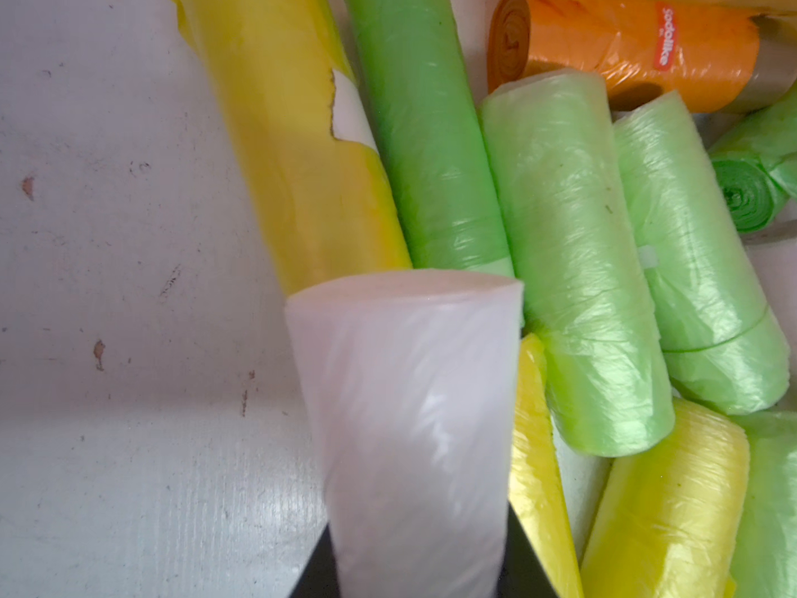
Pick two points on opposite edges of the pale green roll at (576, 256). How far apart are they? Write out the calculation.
Physical span ~ 14.2 cm
Edge pixels: (537, 76), (620, 455)
Span in pixels = sqrt((620 - 537)**2 + (455 - 76)**2) = 388 px
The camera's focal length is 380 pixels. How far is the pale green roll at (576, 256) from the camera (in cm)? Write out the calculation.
Distance from the camera = focal length * physical span / span in pixels = 380 * 14.2 / 388 = 13.9 cm
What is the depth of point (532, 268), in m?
0.15
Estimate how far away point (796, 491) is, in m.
0.17
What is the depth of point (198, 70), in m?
0.15
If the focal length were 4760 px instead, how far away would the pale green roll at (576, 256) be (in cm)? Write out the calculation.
Distance from the camera = focal length * physical span / span in pixels = 4760 * 14.2 / 388 = 174.2 cm
